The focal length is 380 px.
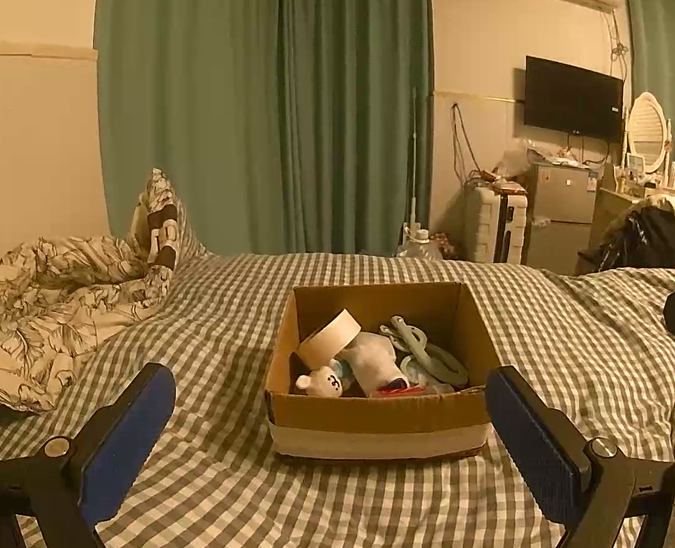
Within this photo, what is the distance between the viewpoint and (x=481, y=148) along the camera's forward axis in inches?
82.54

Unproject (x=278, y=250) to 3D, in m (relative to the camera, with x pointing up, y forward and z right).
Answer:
(0.148, 2.365, -0.371)

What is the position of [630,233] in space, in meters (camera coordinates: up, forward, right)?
(0.145, 1.149, 1.153)

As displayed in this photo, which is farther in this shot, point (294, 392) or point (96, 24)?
point (96, 24)

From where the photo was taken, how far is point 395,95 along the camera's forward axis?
6.948 ft

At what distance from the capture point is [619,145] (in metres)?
1.856

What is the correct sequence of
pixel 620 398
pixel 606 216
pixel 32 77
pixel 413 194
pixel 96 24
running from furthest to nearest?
pixel 413 194
pixel 606 216
pixel 96 24
pixel 32 77
pixel 620 398

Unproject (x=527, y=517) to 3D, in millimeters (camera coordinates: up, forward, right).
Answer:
(-224, 260, 175)

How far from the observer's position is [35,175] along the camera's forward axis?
520 millimetres

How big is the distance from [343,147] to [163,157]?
141.6 cm

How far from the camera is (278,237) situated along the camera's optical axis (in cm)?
231.9

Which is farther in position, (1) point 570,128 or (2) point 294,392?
(1) point 570,128

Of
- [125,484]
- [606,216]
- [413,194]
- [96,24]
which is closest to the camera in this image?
[125,484]

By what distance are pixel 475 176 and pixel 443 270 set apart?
5.372ft

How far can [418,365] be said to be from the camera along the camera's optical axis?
434mm

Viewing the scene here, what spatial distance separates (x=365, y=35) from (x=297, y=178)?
40.44 inches

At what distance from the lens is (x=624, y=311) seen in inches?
21.37

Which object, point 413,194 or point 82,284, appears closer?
point 82,284

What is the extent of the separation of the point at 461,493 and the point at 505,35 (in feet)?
7.986

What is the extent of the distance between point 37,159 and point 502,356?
859 millimetres

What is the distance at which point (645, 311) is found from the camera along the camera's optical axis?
0.524 metres

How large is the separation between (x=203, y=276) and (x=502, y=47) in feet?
7.234

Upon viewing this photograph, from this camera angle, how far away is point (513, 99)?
1.953 meters
